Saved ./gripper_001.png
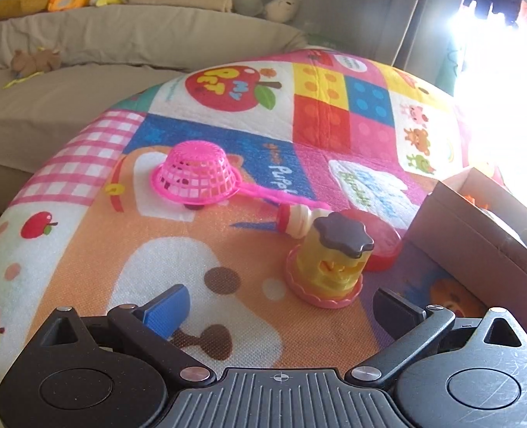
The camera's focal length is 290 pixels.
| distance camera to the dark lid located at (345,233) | 16.8 cm |
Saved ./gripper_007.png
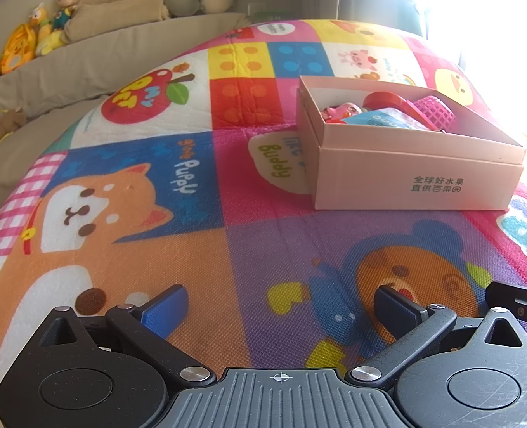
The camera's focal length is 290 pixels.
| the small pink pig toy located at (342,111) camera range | 29.7 cm |
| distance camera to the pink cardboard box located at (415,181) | 19.7 cm |
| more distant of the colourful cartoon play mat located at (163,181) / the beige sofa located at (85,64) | The beige sofa |
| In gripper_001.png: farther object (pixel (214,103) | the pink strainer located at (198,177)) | Pixel (214,103) |
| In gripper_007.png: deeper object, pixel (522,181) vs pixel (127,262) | Pixel (522,181) |
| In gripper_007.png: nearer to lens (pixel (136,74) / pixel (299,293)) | Pixel (299,293) |
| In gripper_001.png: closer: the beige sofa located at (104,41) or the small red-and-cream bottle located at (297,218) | The small red-and-cream bottle |
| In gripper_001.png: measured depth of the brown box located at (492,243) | 18.8 cm |
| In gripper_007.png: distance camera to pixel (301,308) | 14.9 cm |
